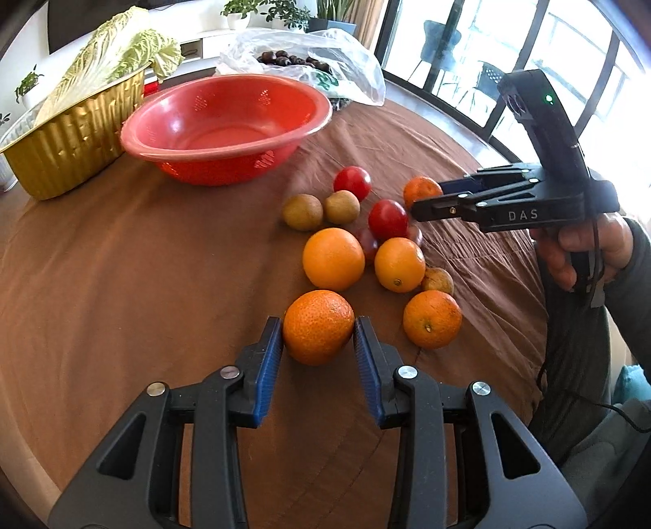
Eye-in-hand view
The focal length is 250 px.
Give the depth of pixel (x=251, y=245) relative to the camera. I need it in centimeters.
16.9 centimeters

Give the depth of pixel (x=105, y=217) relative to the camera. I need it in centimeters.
16.1 centimeters

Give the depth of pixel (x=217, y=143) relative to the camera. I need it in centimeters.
23.0 centimeters

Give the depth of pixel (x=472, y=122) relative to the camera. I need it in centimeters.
163.4 centimeters

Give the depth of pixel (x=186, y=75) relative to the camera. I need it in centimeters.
143.4 centimeters

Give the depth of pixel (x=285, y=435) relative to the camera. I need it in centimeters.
10.8 centimeters

